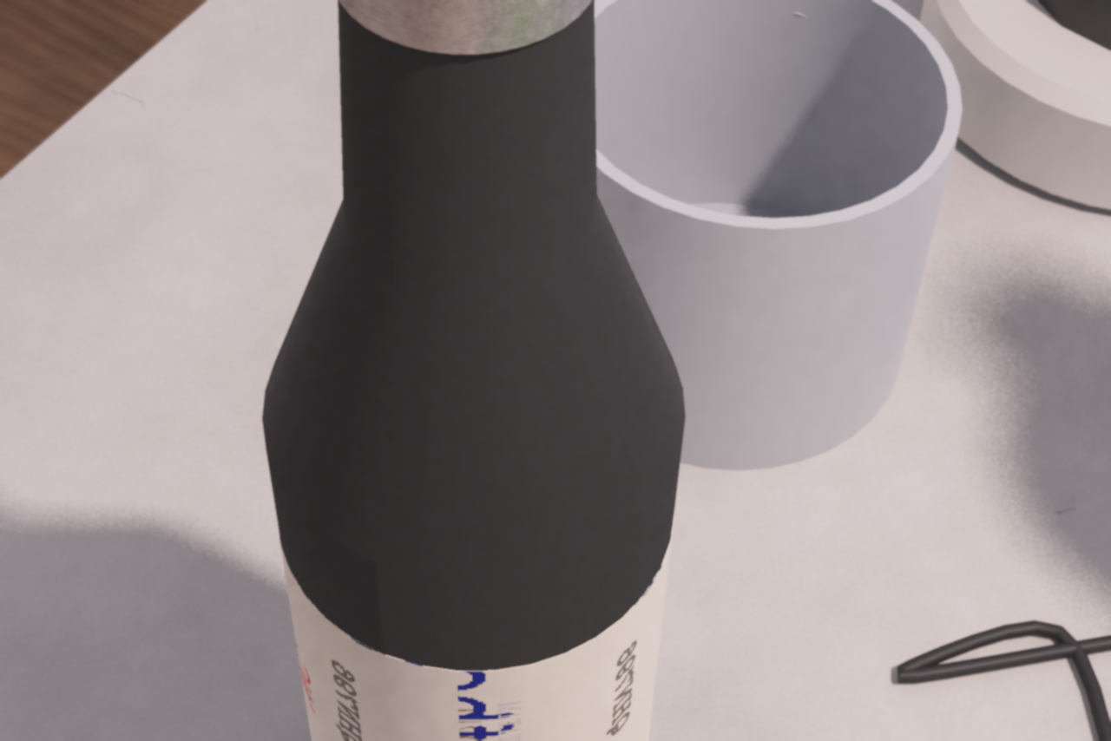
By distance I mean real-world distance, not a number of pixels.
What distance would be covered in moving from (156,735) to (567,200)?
20.7 cm

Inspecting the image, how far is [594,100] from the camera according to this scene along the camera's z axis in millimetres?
217

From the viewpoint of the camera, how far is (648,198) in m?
0.38

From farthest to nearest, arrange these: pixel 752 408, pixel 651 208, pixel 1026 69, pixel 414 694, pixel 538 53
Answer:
1. pixel 1026 69
2. pixel 752 408
3. pixel 651 208
4. pixel 414 694
5. pixel 538 53

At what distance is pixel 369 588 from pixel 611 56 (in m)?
0.21

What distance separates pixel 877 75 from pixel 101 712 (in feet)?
0.74

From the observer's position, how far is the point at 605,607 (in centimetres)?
26.1

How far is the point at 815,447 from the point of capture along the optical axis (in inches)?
16.96

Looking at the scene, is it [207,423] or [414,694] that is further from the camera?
[207,423]

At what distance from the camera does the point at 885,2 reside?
41.8 cm

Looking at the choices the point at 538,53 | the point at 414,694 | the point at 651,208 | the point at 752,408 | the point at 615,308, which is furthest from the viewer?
the point at 752,408

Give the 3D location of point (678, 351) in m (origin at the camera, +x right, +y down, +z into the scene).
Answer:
(0.027, -0.004, 0.403)

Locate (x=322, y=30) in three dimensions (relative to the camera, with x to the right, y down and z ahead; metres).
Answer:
(-0.067, -0.098, 0.531)

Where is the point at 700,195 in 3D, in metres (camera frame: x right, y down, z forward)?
(0.038, -0.045, 0.480)

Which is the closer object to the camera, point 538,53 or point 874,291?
point 538,53

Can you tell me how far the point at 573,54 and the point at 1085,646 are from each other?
242 mm

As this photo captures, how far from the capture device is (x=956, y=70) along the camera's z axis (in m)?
0.49

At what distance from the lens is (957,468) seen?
0.43 metres

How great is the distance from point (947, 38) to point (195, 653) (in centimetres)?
25.4

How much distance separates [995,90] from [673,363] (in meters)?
0.25

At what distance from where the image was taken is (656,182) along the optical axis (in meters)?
0.47

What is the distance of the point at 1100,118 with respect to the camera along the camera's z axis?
0.47m

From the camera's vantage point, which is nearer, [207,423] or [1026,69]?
[207,423]
